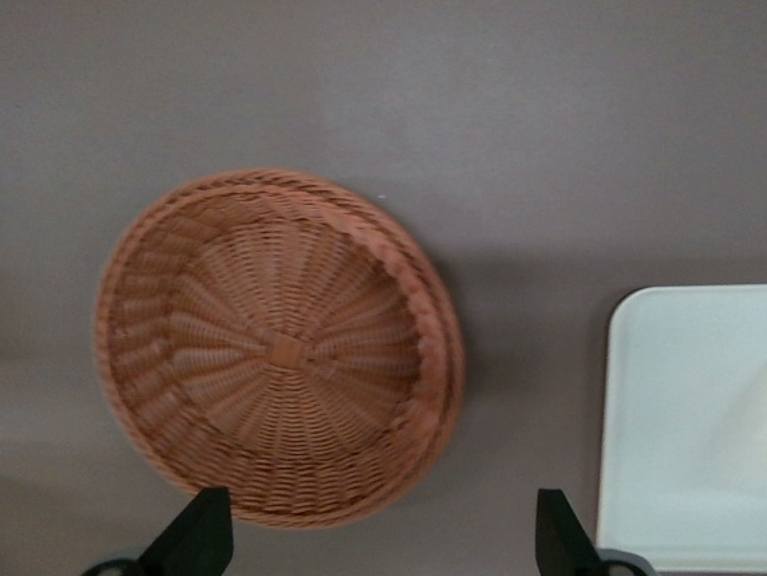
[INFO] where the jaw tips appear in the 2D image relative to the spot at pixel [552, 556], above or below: above
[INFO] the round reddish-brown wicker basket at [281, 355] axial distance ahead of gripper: 28 centimeters
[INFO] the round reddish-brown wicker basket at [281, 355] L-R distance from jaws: 11 centimeters left
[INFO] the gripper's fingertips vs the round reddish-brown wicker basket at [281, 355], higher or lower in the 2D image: lower
